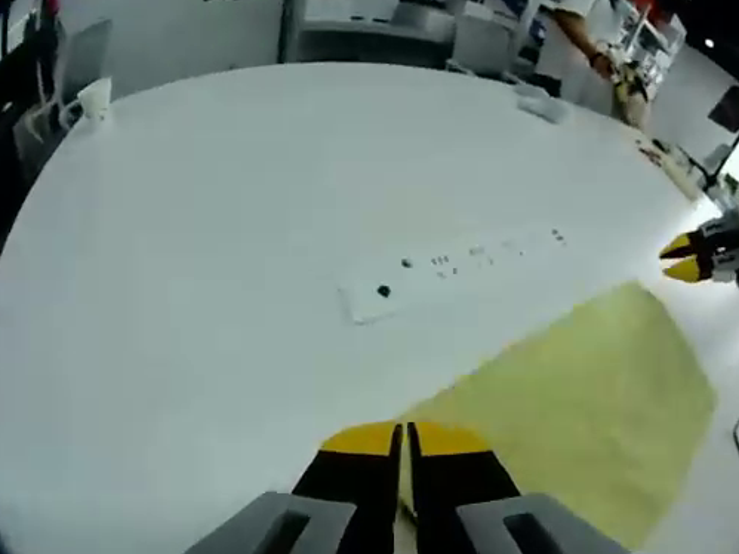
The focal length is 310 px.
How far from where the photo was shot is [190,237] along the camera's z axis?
24.6cm

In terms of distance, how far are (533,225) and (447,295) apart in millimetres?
165

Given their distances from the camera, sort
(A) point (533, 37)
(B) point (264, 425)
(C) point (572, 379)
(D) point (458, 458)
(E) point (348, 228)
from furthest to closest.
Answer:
(A) point (533, 37), (E) point (348, 228), (C) point (572, 379), (B) point (264, 425), (D) point (458, 458)

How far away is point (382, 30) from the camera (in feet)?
4.580

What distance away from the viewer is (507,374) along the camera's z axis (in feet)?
0.667

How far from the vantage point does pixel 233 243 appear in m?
0.249

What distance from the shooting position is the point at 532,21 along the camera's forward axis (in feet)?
4.711

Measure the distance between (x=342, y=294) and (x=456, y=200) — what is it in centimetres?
17.5

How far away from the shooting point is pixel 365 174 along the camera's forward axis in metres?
0.330

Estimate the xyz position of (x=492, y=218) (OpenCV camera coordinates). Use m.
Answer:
(0.132, -0.064, 0.318)

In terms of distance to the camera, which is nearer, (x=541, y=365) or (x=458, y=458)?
(x=458, y=458)

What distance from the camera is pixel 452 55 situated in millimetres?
1560

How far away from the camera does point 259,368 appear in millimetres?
191

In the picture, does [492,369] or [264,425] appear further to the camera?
[492,369]

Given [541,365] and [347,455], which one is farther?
[541,365]

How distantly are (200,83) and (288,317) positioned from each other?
0.554 metres

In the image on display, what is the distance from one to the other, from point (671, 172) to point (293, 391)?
4.599 ft

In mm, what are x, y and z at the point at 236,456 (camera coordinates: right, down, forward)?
(-84, 106, 154)

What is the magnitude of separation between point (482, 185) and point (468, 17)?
187.8cm

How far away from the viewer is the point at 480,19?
1.412 metres

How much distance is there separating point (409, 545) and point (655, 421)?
0.256 metres

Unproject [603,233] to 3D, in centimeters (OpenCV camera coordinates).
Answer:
(32.6, -6.4, 35.1)

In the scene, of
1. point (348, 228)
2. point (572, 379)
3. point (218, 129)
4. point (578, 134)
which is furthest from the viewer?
point (578, 134)
